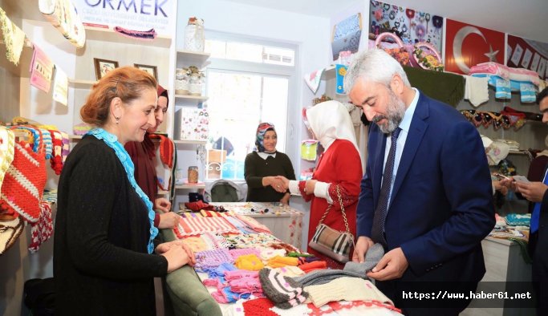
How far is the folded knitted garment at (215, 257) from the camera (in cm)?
166.3
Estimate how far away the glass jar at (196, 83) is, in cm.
394.1
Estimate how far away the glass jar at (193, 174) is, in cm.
403.9
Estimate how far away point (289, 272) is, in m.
1.51
